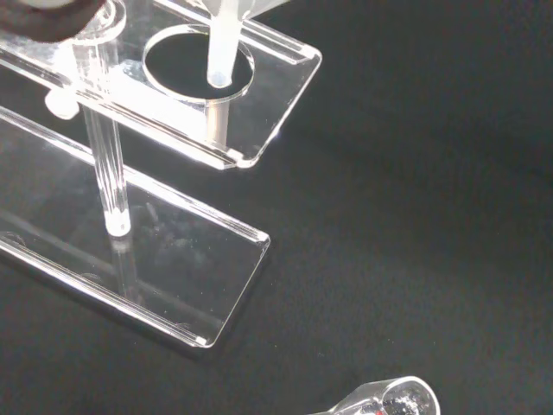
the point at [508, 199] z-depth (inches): 18
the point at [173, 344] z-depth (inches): 13
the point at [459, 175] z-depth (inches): 18
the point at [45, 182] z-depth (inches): 15
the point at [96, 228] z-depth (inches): 15
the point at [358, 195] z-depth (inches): 17
